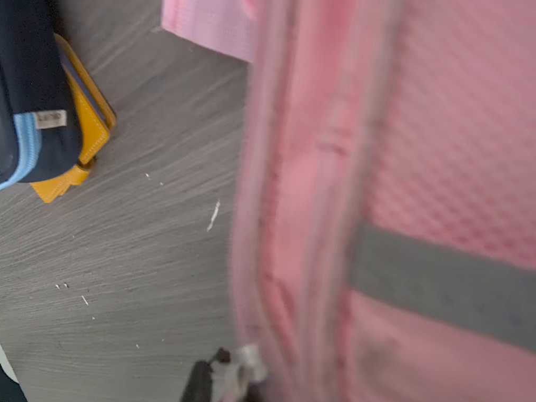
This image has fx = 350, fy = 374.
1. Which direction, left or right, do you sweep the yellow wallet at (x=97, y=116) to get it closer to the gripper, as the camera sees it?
Right
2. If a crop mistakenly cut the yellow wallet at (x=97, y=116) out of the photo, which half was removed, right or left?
Left
